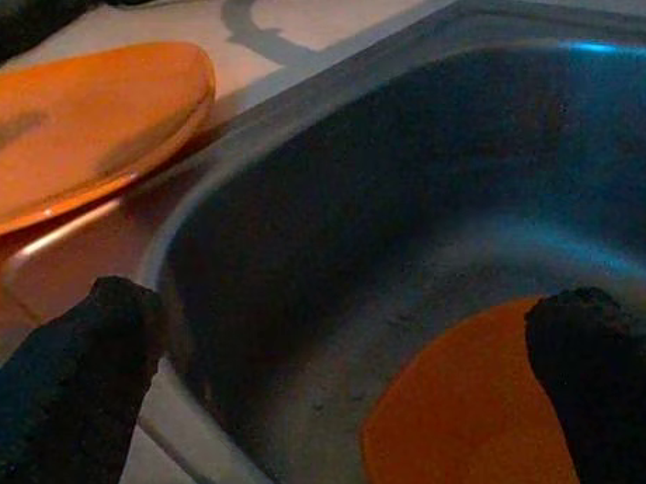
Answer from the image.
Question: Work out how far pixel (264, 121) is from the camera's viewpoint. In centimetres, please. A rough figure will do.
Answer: Its depth is about 32 cm.

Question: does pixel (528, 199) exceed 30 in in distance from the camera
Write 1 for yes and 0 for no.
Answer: 0

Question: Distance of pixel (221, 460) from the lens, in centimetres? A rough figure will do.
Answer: 16 cm or so.

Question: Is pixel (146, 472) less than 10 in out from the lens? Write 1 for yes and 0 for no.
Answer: 1

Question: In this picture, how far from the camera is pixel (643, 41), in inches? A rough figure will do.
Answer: 14 in or so.

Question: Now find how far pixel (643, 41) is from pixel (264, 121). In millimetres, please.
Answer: I'd say 244 mm.

